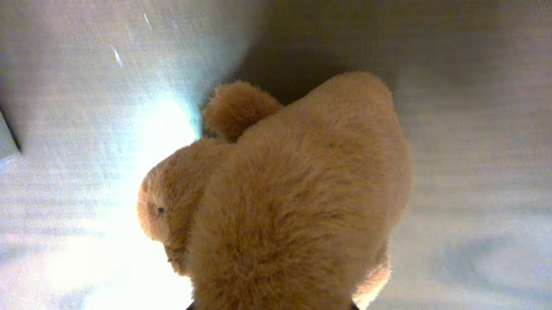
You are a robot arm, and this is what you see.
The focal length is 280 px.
- Which is the more faraway one, the point at (263,65) or the point at (434,212)?
- the point at (434,212)
- Give me the range from the camera to the point at (34,168).
- 13.6 cm
- Estimate the camera's range to the point at (137,36).
- 11.4 cm
- Report the depth value at the point at (115,78).
- 12.0 cm
